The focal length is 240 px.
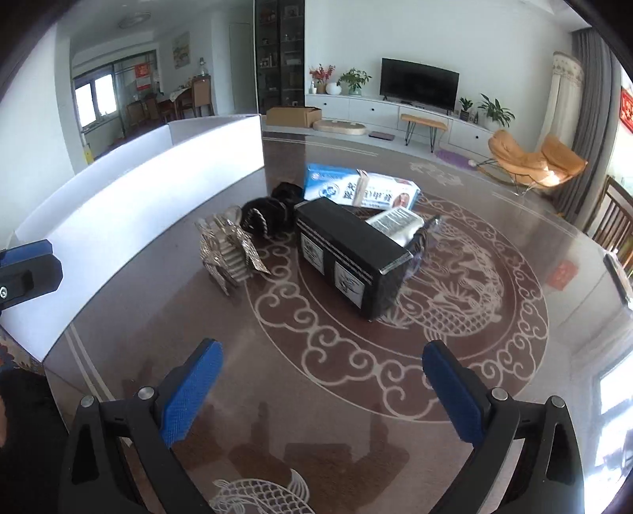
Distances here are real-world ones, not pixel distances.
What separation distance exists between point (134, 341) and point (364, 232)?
22.6cm

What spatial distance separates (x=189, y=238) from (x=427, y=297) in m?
0.28

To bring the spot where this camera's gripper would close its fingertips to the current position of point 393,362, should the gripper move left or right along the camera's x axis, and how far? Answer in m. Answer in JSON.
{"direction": "right", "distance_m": 0.054}

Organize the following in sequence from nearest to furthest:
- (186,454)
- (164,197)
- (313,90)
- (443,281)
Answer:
(186,454) < (443,281) < (164,197) < (313,90)

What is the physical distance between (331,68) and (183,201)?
312.1cm

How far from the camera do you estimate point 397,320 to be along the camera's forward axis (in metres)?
0.20

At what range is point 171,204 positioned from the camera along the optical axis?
26.8 cm

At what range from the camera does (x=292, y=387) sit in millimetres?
156

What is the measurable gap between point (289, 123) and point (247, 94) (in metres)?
2.17

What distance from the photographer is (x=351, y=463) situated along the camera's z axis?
0.12 meters

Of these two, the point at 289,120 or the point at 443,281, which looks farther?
the point at 289,120

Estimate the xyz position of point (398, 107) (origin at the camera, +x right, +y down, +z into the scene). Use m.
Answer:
(0.847, -1.800, 2.139)

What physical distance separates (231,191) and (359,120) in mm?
2734

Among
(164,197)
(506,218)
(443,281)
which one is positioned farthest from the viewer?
(506,218)

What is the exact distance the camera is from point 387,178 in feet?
0.90

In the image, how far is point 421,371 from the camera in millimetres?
162

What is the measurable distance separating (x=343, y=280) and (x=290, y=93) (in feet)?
11.17

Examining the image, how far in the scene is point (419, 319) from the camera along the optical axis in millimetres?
195

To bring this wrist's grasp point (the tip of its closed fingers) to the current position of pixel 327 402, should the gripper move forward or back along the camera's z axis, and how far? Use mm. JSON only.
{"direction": "forward", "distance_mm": 19}

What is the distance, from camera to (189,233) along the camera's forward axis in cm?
27.5

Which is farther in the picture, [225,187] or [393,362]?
[225,187]

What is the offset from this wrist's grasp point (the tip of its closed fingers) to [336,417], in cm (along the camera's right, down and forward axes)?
(0.9, 6.1, 1.2)

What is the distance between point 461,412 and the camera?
0.213ft

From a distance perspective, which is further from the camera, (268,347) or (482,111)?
(482,111)

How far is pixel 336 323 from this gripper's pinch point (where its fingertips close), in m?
0.07

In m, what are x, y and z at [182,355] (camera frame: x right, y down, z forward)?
(-0.112, 0.069, 0.166)

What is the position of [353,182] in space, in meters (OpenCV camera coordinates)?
(0.037, -0.101, 0.265)
